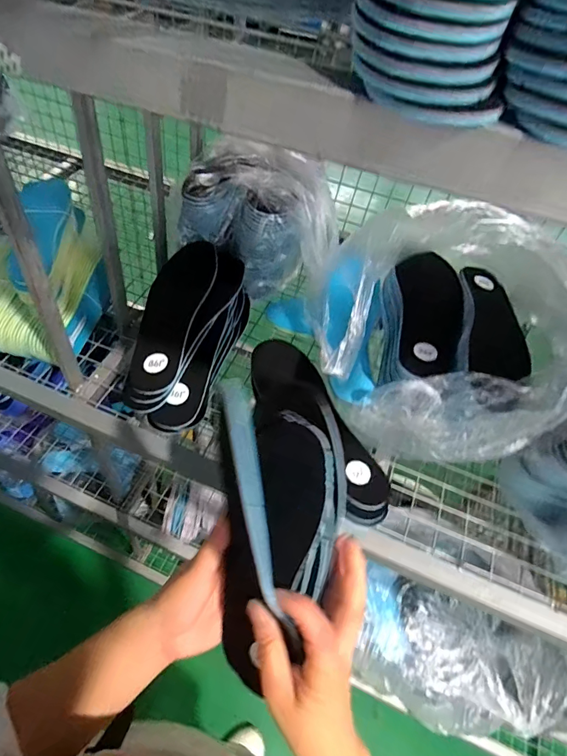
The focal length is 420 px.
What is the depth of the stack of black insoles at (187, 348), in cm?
53.3
